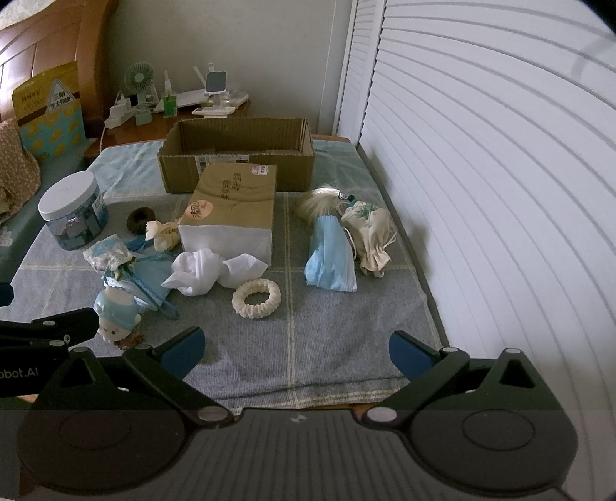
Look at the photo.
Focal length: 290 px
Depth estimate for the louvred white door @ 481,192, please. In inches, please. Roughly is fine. Approx. 9 in.
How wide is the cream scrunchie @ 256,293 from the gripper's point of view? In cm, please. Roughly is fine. Approx. 5 cm.
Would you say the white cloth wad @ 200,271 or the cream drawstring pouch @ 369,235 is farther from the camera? The cream drawstring pouch.
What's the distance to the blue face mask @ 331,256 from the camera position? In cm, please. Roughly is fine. Approx. 29 cm.
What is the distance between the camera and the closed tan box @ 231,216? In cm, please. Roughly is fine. Approx. 28 cm.
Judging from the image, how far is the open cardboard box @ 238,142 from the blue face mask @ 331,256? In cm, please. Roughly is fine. Approx. 31 cm.
